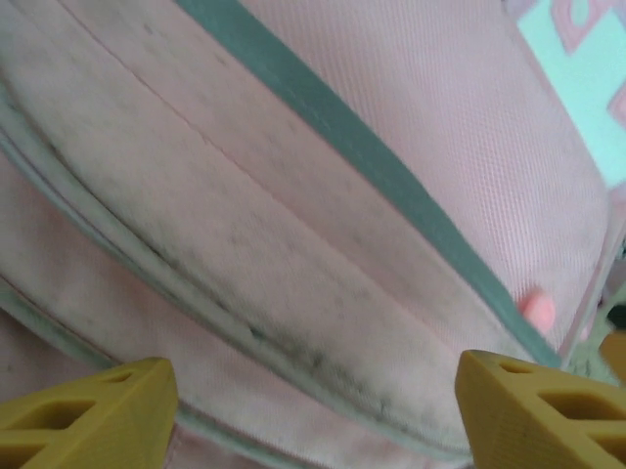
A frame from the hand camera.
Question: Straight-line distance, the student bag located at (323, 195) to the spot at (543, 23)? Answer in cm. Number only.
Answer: 12.9

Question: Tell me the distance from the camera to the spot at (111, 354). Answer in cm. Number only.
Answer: 9.4

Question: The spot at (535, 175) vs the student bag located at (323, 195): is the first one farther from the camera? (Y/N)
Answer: Y.

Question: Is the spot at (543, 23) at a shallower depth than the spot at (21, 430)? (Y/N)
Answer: N.

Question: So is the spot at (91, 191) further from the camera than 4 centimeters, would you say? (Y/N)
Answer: Y.

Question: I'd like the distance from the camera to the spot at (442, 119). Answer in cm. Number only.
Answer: 13.0

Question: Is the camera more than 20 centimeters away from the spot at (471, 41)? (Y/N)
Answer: N.

